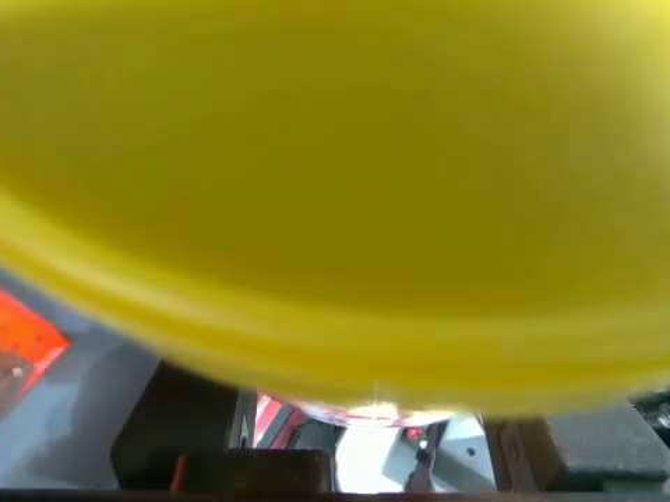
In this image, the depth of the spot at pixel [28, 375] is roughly 7.7 inches.
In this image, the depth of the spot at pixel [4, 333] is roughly 6.6 inches.
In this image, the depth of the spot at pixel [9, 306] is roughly 6.6 inches.
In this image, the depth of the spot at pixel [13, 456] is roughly 7.3 inches.
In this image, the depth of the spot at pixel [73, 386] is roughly 7.9 inches.
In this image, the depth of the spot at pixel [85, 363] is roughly 8.1 inches.
